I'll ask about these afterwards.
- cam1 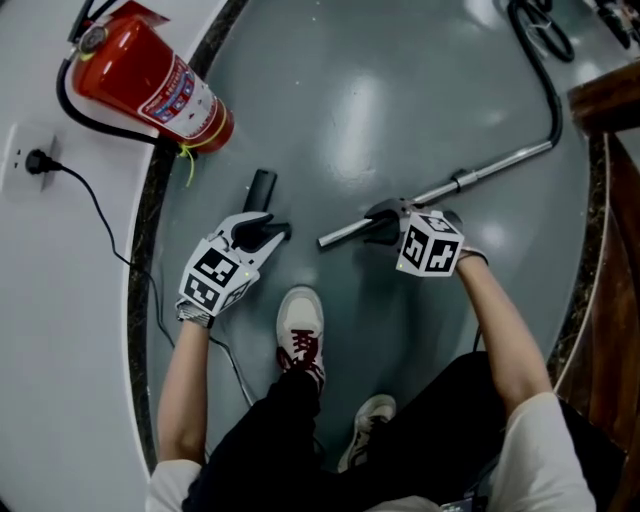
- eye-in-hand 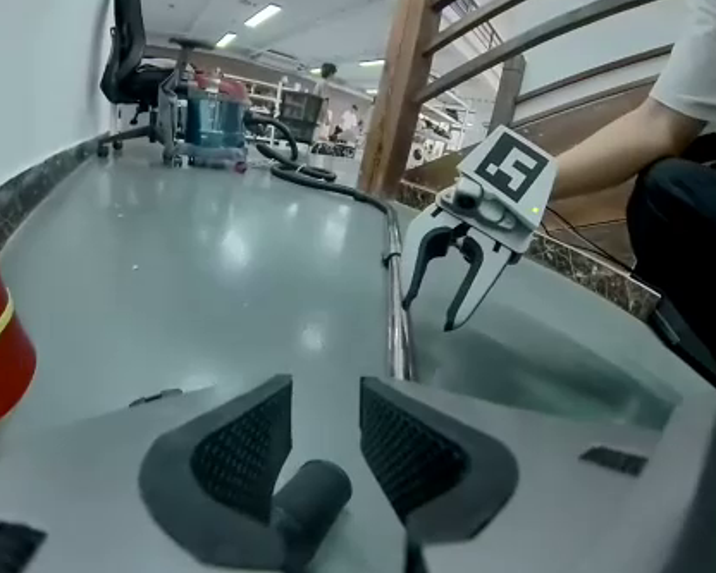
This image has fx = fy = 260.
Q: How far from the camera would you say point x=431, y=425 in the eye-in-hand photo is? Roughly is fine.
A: 8 cm
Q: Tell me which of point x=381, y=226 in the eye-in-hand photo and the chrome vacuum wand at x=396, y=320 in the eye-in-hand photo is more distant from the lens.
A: Point x=381, y=226 in the eye-in-hand photo
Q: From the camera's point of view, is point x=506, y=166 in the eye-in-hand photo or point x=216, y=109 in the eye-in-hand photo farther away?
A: Point x=216, y=109 in the eye-in-hand photo
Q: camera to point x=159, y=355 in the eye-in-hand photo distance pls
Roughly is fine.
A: 22 cm
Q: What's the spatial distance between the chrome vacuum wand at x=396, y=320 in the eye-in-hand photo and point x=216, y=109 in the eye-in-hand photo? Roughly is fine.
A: 122 cm
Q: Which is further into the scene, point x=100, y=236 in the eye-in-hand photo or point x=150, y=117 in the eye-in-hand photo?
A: Point x=150, y=117 in the eye-in-hand photo
